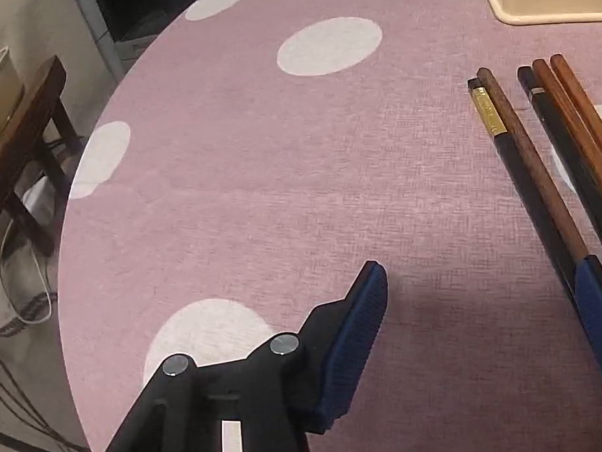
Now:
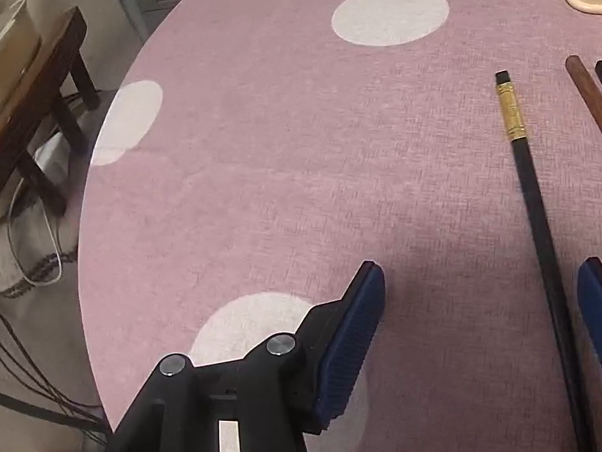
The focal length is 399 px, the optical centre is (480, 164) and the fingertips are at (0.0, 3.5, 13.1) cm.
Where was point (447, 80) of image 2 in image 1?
[374, 101]
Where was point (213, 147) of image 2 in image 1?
[170, 176]
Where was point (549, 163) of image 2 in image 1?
[465, 167]
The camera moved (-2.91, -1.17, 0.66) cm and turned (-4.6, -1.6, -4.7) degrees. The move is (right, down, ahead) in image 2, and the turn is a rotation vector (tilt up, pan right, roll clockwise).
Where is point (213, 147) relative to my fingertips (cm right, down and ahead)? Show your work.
Same point in image 1: (170, 176)
Lens distortion: noticeable, but triangulation still works here
Corrected for the turn = (170, 176) rotated by (4.6, 1.6, 4.7) degrees = (188, 119)
Shift in y = 119 − 147 = -28 px
Pixels from centre = 119 − 164 = -45 px
Depth = (focal length × move down − pixels from centre × move ahead) ÷ shift = (399 × (-1.17) − (-45) × 0.66) ÷ (-28) = (-466.83 − (-29.7)) ÷ (-28) = -437.13 ÷ (-28) = 15.6 cm
Right of the camera ≈ -12.4 cm
Down from the camera ≈ -0.8 cm
Offset = (right, down, depth) − fingertips = (-12.4, -0.8, 15.6) − (0.0, 3.5, 13.1) = (-12.4, -4.3, 2.5) cm
Would closing now pinch that exact spot? no
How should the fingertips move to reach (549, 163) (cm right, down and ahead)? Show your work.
Same point in image 1: (465, 167)
Lens distortion: small
Corrected for the turn = (465, 167) rotated by (4.6, 1.6, 4.7) degrees = (477, 134)
Shift in x = 477 − 549 = -72 px
Pixels from centre = 477 − 480 = -3 px
Depth = (focal length × move right − pixels from centre × move ahead) ÷ shift = (399 × (-2.91) − (-3) × 0.66) ÷ (-72) = (-1161.09 − (-1.98)) ÷ (-72) = -1159.11 ÷ (-72) = 16.1 cm
Right of the camera = (x − centre x) × depth ÷ focal length = (549 − 480) × 16.1 ÷ 399 = 2.8 cm
Down from the camera = (y − centre y) × depth ÷ focal length = (163 − 164) × 16.1 ÷ 399 = 0.0 cm
Offset = (right, down, depth) − fingertips = (2.8, 0.0, 16.1) − (0.0, 3.5, 13.1) = (2.8, -3.5, 3.0) cm
Would closing now pinch that exact spot? no
